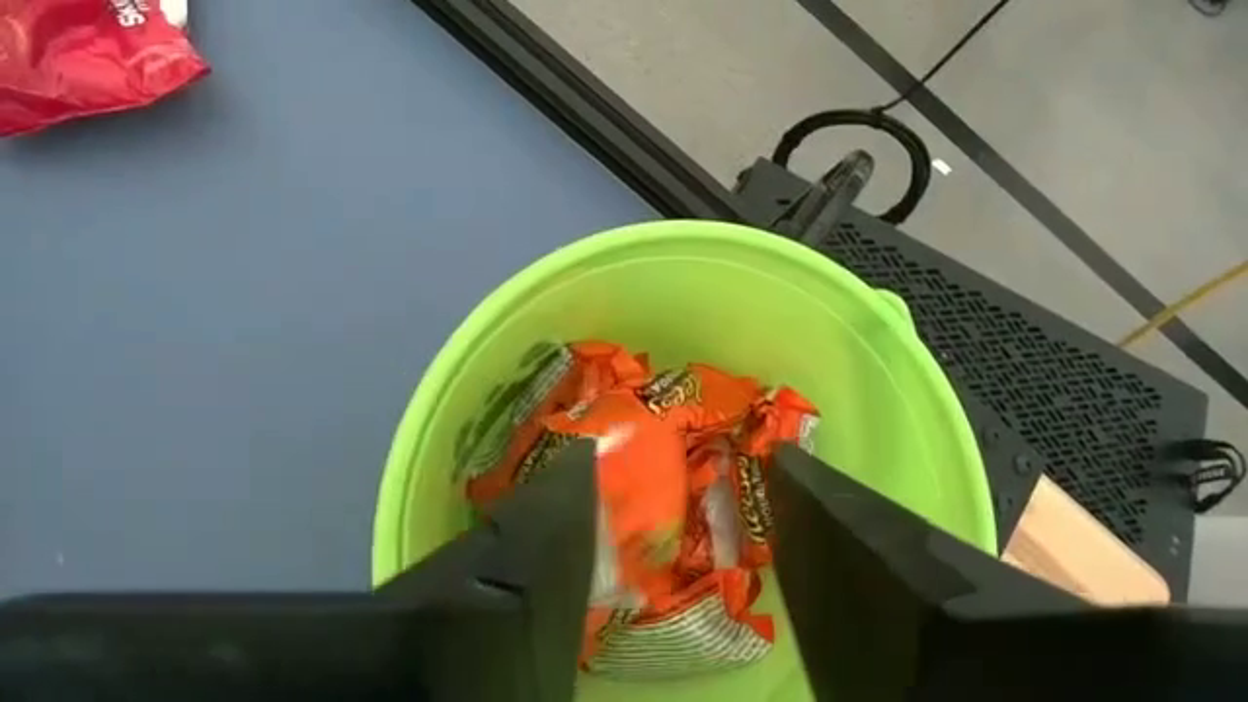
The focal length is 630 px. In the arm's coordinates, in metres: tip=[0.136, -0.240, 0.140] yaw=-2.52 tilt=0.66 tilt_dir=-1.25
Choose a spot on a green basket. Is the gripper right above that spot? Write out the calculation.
Green basket: pixel (671, 439)
Going straight down, the gripper lands at: (612, 485)
Gap right in the image ≈ 0.019 m
Gap up in the image ≈ 0.015 m
Image right, in the arm's axes = (cos(yaw), sin(yaw)) = (cos(-2.52), sin(-2.52)) = (-0.813, -0.582)
Image up, in the arm's axes = (-sin(yaw), cos(yaw)) = (0.582, -0.813)
Move = gap right * image right + gap up * image up = 0.019 * (-0.813, -0.582) + 0.015 * (0.582, -0.813) = (-0.007, -0.023) m
New position = tip + move = (0.136, -0.240) + (-0.007, -0.023) = (0.129, -0.263) m
Length of the move = sqrt((-0.007)^2 + (-0.023)^2) = 0.024 m
Lined up (within 0.02 m)? 0.024 >= 0.02, so no
